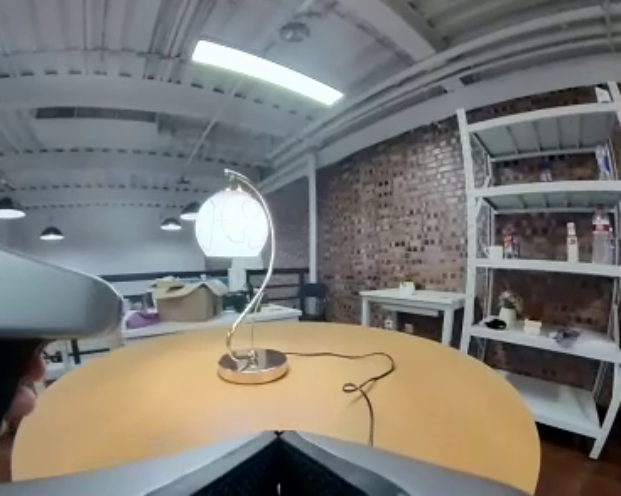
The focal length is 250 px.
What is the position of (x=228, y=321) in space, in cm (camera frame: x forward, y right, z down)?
(99.0, -34.2, 30.1)

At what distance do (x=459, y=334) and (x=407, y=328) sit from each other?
56.5 cm

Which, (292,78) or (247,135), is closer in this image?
(292,78)

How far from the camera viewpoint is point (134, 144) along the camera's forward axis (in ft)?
9.13

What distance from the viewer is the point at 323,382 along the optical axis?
1.450 feet

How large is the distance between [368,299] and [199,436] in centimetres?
199.7

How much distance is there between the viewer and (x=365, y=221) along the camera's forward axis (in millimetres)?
2957

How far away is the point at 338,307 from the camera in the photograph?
319.6cm

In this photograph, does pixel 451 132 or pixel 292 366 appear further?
pixel 451 132

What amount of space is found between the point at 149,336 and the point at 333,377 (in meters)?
0.72

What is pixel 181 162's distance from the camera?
13.163 feet

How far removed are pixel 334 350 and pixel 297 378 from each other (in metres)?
0.21

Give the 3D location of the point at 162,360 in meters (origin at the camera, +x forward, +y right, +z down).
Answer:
(0.520, -0.366, 0.268)

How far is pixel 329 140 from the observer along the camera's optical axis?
3.46 metres

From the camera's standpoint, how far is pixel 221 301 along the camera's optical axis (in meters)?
1.15

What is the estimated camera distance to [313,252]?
351.6 centimetres

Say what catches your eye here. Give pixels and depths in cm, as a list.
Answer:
- lamp [235, 221]: 40.4 cm

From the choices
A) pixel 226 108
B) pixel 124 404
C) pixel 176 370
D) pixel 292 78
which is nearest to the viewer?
pixel 124 404
